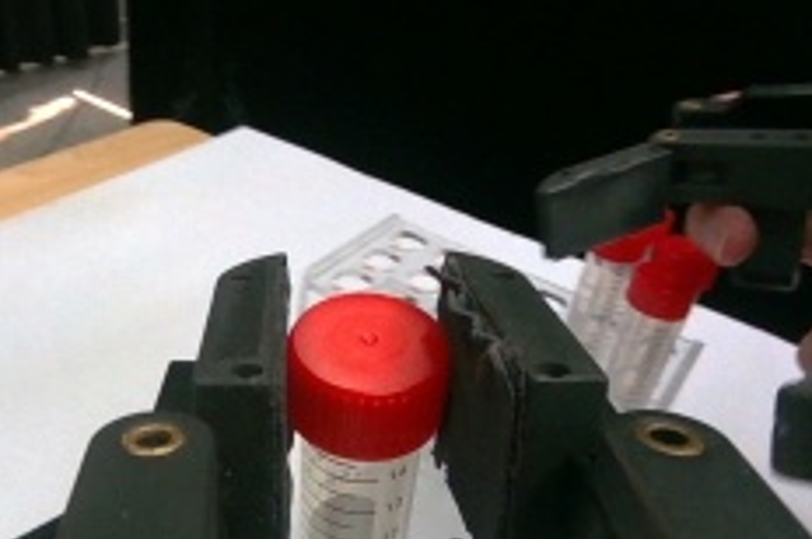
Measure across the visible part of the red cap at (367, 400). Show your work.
True span ≈ 2.1 cm
Endpoints: (367, 295), (367, 460)
Apparent span = 460 - 295 = 165 px
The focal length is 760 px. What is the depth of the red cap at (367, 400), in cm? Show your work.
Depth = focal length * true span / apparent span = 760 * 2.1 / 165 = 9.7 cm
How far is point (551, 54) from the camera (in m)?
0.998
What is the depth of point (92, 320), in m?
0.414
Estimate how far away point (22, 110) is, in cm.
217.0
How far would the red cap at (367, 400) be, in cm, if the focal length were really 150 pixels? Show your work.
Depth = focal length * true span / apparent span = 150 * 2.1 / 165 = 1.9 cm
